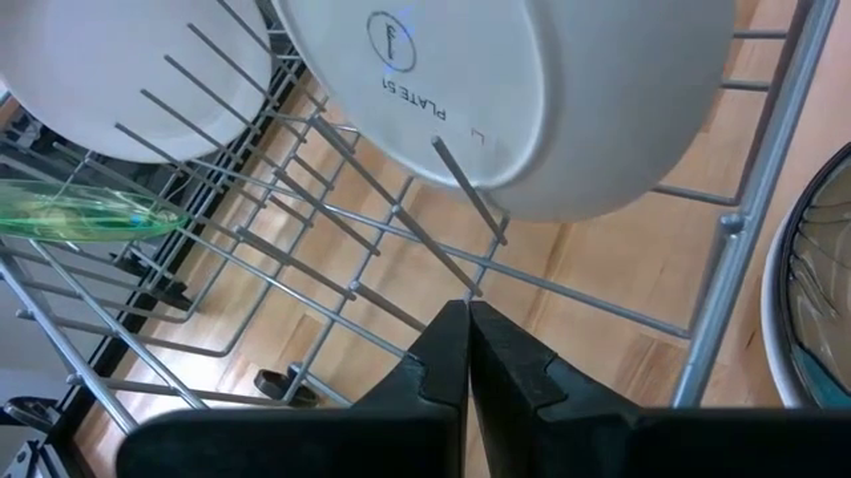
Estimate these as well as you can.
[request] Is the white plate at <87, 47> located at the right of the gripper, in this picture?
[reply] No
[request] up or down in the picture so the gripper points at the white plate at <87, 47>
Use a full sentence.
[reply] To be aimed dead at the white plate at <87, 47>, I should move in my camera view up.
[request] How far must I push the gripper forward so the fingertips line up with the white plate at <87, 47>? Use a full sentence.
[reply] For the fingertips to be even with the white plate at <87, 47>, the arm must advance 10.7 inches.
